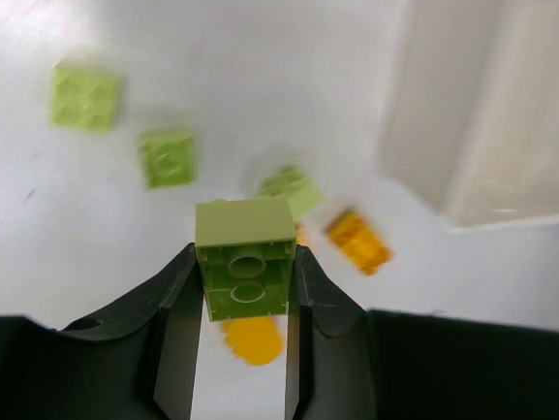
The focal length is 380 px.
Operator: Suppose you tipped the photo onto its side so its top edge faced right. Which of the lime-green brick located at 246,238 or the green brick located at 167,150 would sit nearer the left edge?
Robot: the lime-green brick
Operator: If the robot collected items in top-down order as shown in the photo, which of the lime-green brick located at 246,238 or the green brick located at 167,150 would be collected later?
Robot: the lime-green brick
